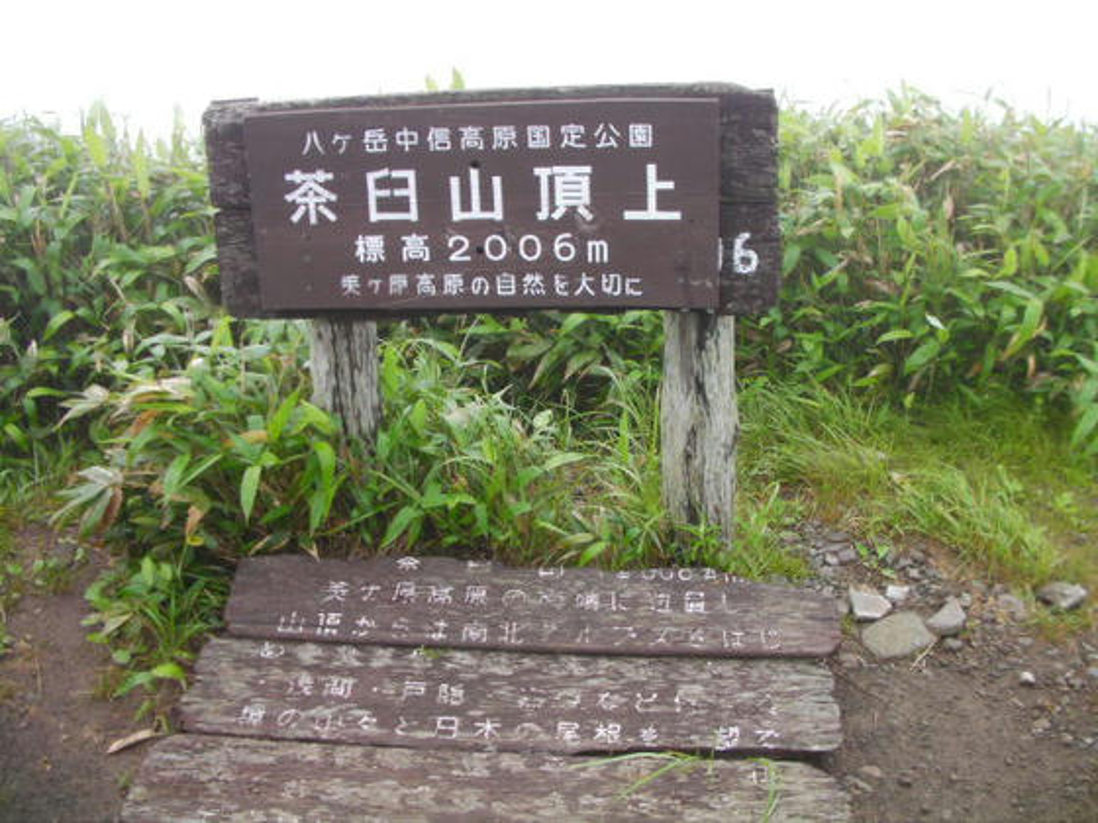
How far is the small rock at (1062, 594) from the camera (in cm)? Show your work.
Endpoints: (1036, 596), (1088, 596)
Physical span ~ 18.7 cm
Span in the image = 1088 - 1036 = 52 px
Focal length ~ 1020 px
Distance from the camera = focal length * physical span / span in the image = 1020 * 18.7 / 52 = 366.8 cm
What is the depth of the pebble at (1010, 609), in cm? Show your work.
Endpoints: (996, 597), (1028, 615)
Physical span ~ 13.5 cm
Span in the image = sqrt((1028 - 996)**2 + (615 - 597)**2) = 37 px
Distance from the camera = focal length * physical span / span in the image = 1020 * 13.5 / 37 = 372.2 cm
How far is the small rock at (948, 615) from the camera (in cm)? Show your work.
Endpoints: (933, 633), (962, 605)
Physical span ~ 14.5 cm
Span in the image = sqrt((962 - 933)**2 + (633 - 605)**2) = 40 px
Distance from the camera = focal length * physical span / span in the image = 1020 * 14.5 / 40 = 369.8 cm
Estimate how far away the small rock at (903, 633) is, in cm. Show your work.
Endpoints: (860, 637), (936, 637)
Physical span ~ 27.2 cm
Span in the image = 936 - 860 = 76 px
Distance from the camera = focal length * physical span / span in the image = 1020 * 27.2 / 76 = 365.1 cm
